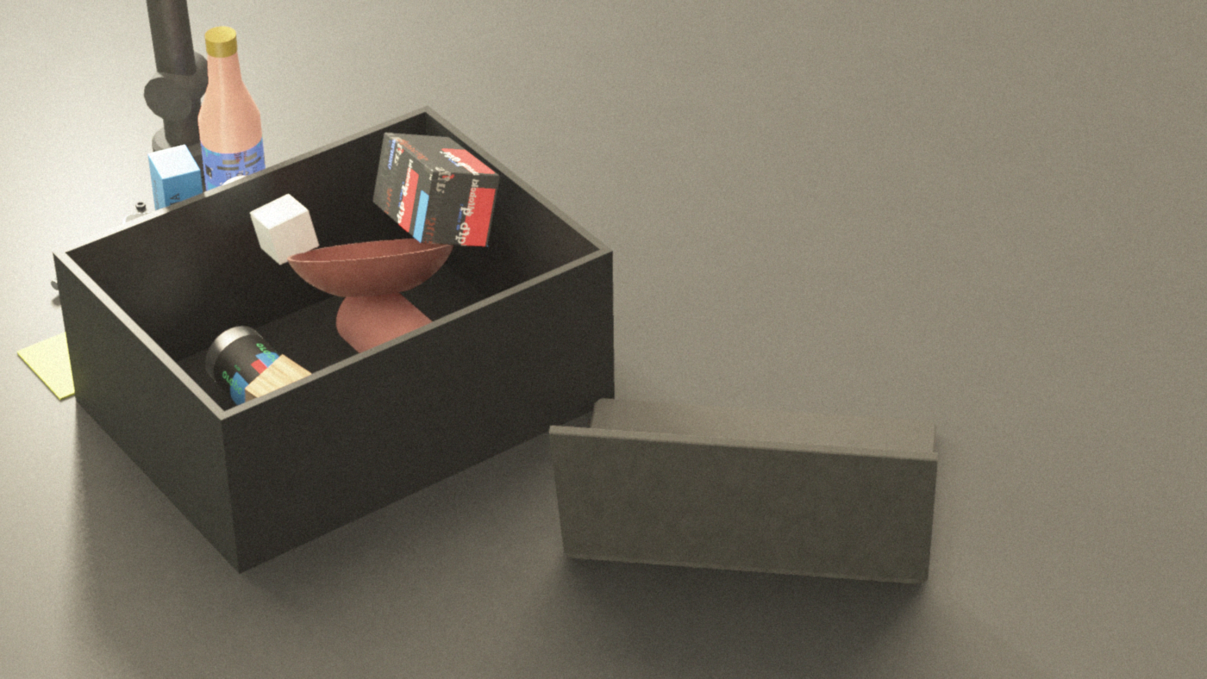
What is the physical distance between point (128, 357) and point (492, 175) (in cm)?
36.2

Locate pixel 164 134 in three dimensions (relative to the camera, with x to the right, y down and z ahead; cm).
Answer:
(-45.2, -21.1, 296.3)

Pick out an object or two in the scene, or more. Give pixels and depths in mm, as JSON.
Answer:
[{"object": "bowl", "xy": [370, 270], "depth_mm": 2541}, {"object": "box", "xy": [435, 189], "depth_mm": 2564}]

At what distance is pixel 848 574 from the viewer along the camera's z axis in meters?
2.452

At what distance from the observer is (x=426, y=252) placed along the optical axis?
8.387 feet

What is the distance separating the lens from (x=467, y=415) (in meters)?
2.549

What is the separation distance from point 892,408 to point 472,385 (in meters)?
0.398

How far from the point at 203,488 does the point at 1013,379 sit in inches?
29.88

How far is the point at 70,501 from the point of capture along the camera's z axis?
8.380ft

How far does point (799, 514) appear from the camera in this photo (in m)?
2.380

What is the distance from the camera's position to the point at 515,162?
9.766 ft

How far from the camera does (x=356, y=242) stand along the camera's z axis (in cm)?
277.3

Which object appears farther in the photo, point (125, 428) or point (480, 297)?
point (480, 297)

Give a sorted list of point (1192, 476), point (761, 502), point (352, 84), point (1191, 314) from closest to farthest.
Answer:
point (761, 502) → point (1192, 476) → point (1191, 314) → point (352, 84)

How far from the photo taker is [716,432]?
102.41 inches

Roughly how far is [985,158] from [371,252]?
2.254ft

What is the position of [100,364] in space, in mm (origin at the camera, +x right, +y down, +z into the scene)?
(-450, 23, 2572)

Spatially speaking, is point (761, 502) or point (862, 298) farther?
point (862, 298)
